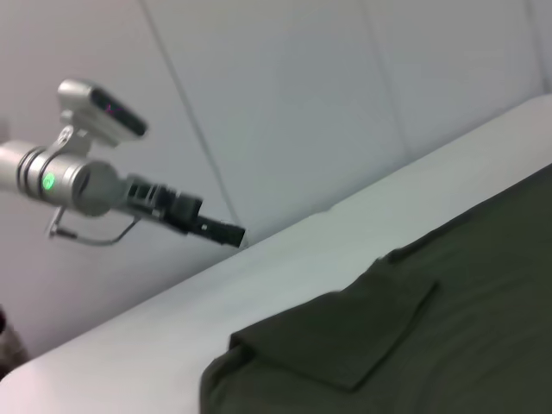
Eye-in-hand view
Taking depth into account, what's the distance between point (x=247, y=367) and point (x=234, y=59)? around 54.5 cm
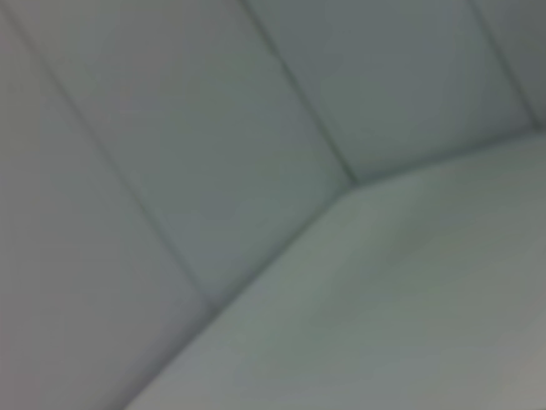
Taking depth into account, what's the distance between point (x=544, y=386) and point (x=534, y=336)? around 7.0 cm
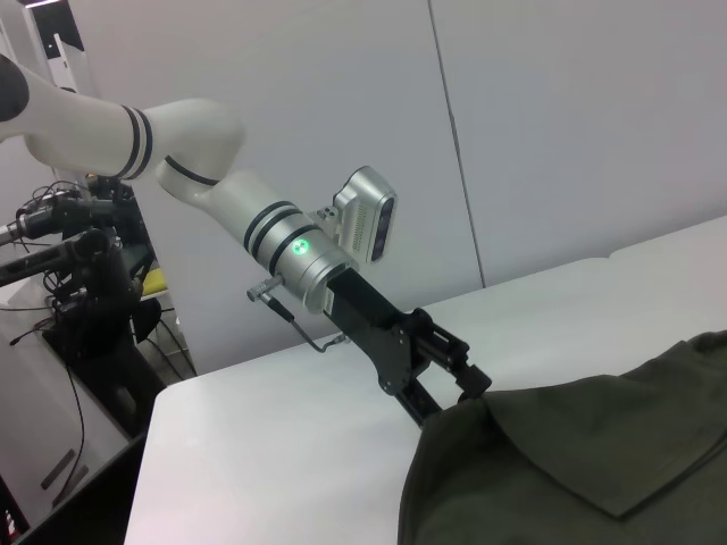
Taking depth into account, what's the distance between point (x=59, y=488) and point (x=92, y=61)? around 132.0 cm
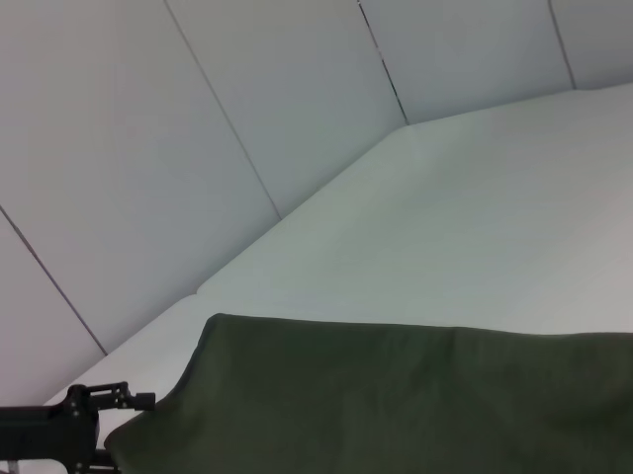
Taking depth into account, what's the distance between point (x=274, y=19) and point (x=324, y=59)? around 13.0 cm
